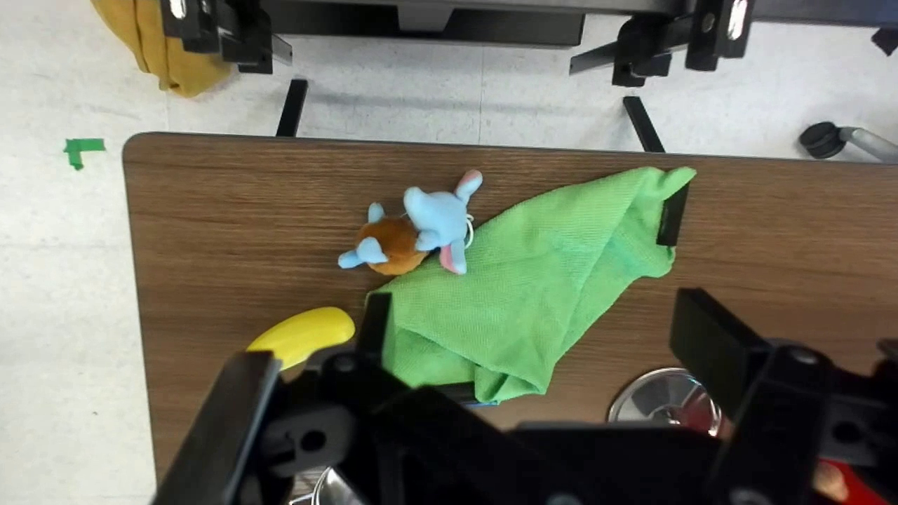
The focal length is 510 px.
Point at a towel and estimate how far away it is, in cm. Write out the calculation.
Location: (520, 280)
Endpoints: (504, 211), (582, 336)
Apparent span = √((582 - 504)² + (336 - 211)²) = 147 px
Real span ≈ 11.4 cm
Depth = focal length × real span / apparent span = 510 × 11.4 / 147 = 39.6 cm
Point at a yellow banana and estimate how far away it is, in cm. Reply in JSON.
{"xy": [309, 336], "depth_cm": 37.9}
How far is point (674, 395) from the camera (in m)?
0.42
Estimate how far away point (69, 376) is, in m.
1.14
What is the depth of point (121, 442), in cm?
119.1
